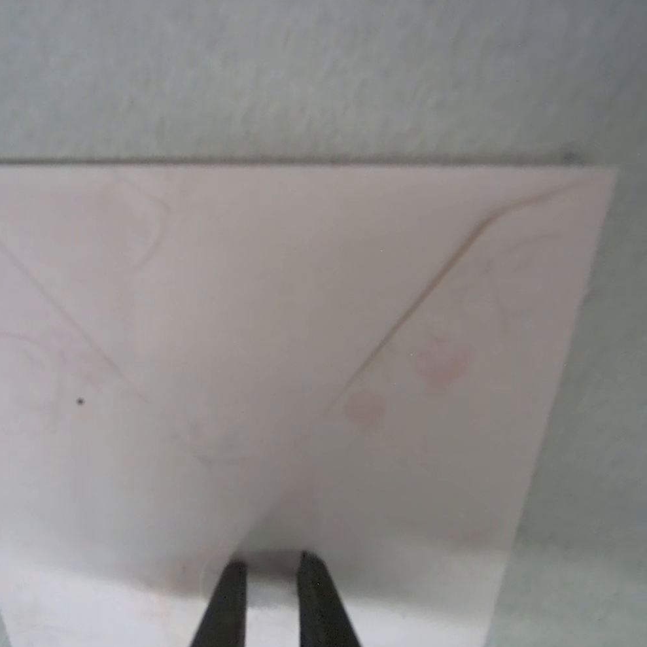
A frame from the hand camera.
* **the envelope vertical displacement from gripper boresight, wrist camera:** 5 cm up
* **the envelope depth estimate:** 7 cm
